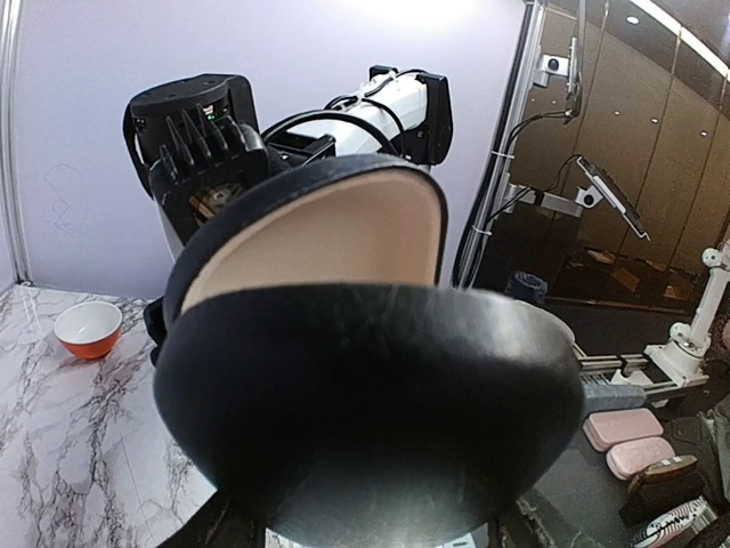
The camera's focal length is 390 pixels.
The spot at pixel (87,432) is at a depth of 14.8 inches.
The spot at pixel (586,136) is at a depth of 96.8 inches.
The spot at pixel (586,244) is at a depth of 117.2 inches.
